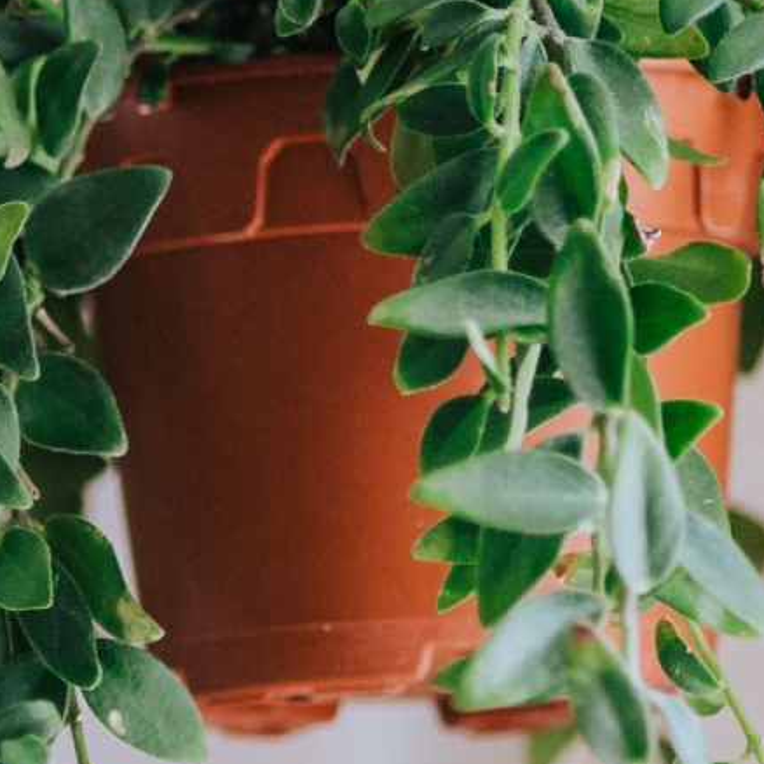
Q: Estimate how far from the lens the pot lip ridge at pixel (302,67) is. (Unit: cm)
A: 60.6 centimetres
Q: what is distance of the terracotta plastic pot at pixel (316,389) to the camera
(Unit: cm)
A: 60.0 centimetres
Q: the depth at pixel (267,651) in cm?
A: 60.4 centimetres
